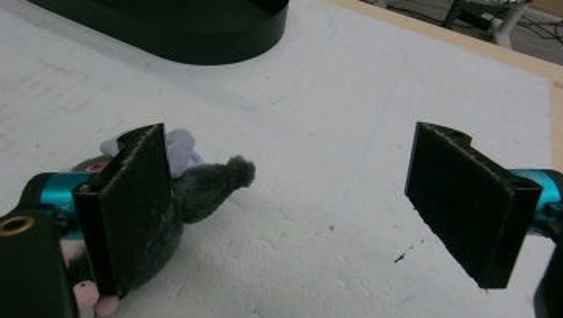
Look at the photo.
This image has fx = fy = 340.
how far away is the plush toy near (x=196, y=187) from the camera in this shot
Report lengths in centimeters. 14.6 cm
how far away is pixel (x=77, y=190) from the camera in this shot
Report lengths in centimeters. 6.8 cm
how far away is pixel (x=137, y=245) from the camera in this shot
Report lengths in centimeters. 8.2 cm
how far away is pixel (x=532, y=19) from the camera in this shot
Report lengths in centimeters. 192.9 cm
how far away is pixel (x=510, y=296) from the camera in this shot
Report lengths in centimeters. 18.3 cm
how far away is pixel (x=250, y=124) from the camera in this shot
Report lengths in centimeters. 24.1 cm
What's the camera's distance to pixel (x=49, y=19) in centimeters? 29.6 cm
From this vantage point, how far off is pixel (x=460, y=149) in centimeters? 8.9 cm
